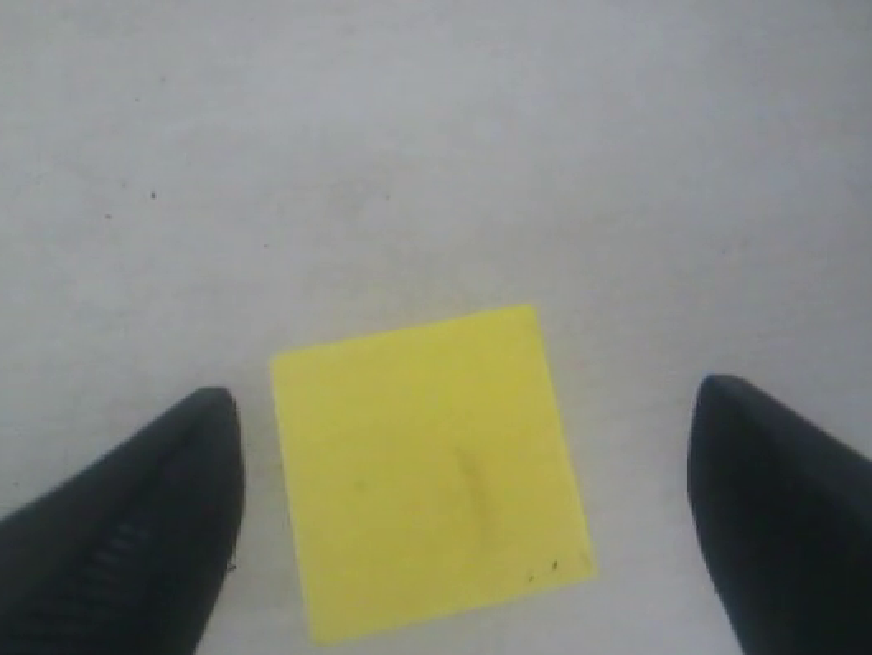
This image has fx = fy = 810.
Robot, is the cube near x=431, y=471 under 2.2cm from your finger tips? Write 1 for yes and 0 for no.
0

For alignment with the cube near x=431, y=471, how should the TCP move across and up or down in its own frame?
left: 1.1cm, down: 2.5cm

